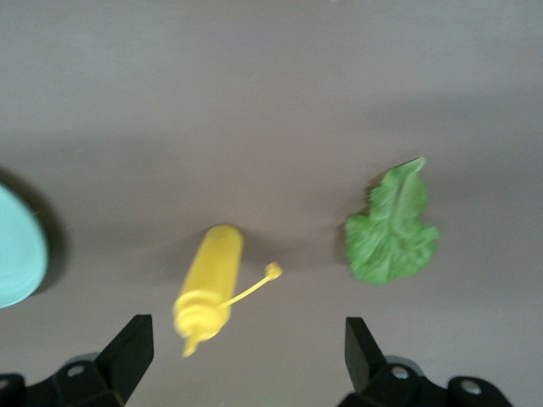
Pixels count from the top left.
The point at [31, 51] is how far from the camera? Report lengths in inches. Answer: Approximately 13.1 in.
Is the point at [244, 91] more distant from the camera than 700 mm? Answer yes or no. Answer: no
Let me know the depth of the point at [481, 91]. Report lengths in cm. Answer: Maybe 34.8 cm.
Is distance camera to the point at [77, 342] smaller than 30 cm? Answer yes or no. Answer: no
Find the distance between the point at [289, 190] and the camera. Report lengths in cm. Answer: 39.2 cm.
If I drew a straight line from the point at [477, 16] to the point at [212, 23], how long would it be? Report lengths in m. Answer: 0.261 m
